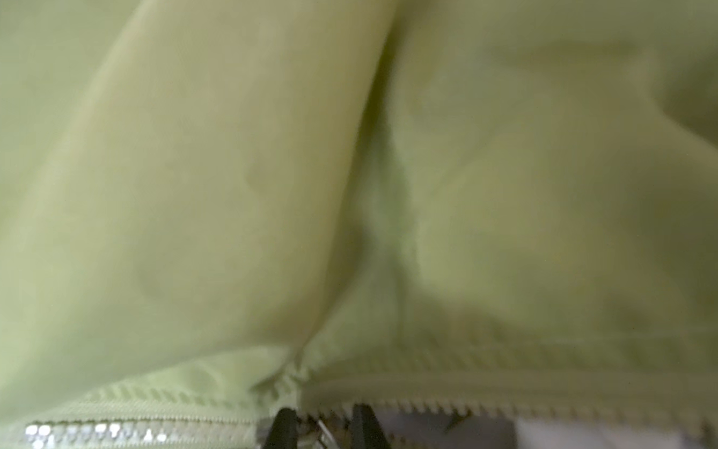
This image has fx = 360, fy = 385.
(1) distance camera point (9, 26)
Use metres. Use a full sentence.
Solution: Point (9, 26) is at a depth of 0.057 m.
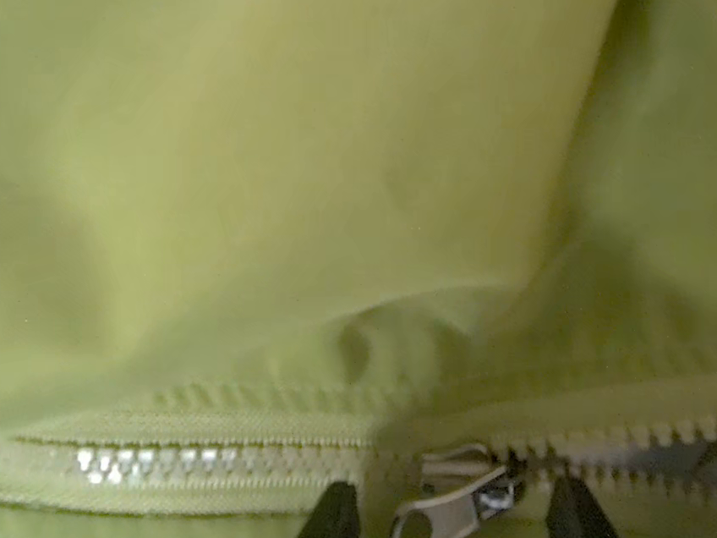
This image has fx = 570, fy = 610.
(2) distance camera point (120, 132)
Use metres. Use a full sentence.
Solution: Point (120, 132) is at a depth of 0.078 m.
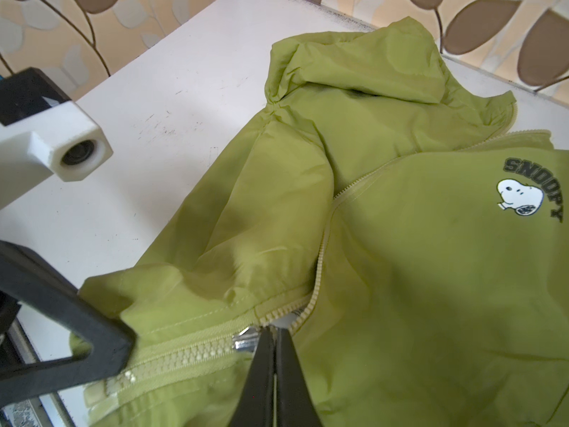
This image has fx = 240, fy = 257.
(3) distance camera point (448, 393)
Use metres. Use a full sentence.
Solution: Point (448, 393) is at a depth of 0.216 m.
